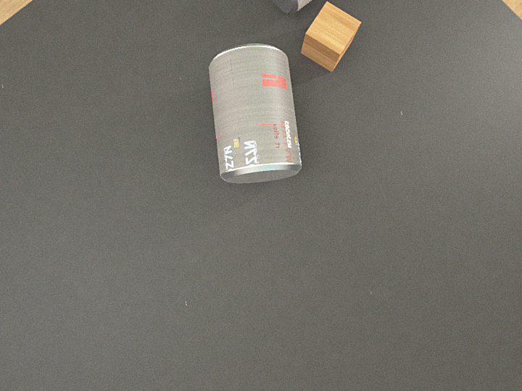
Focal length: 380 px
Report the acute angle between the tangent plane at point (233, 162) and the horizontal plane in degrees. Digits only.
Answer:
39
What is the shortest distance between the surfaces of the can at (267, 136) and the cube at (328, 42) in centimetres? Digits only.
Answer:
3.2
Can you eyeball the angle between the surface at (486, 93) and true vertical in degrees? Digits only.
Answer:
90
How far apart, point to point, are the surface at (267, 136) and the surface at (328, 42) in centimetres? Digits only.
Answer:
12.1
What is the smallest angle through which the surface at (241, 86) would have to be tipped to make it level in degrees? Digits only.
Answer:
14
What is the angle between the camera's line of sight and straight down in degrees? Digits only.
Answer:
6
